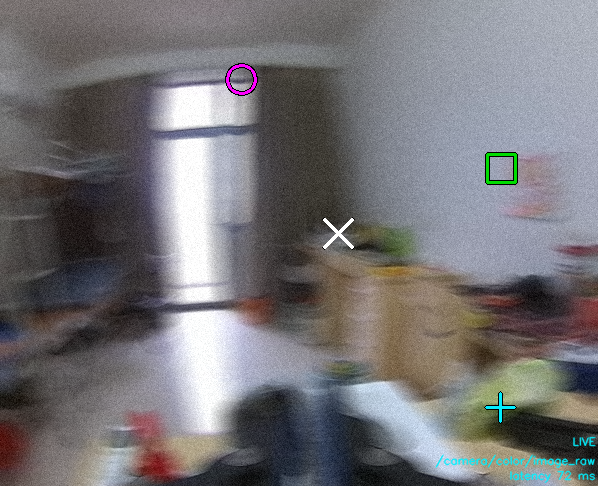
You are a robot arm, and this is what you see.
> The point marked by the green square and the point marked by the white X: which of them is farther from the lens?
the point marked by the white X
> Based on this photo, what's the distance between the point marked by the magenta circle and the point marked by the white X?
2.12m
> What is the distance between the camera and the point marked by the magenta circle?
3.56m
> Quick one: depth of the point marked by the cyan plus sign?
0.11m
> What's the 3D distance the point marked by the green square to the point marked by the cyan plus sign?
1.71m
